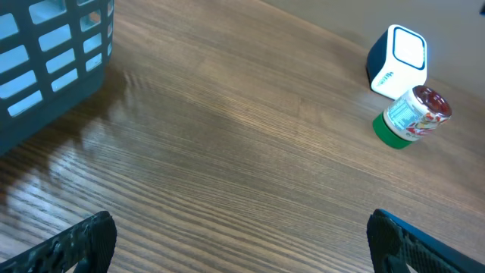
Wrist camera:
Question: from the fingertips, is the jar under 70 cm away
Answer: Yes

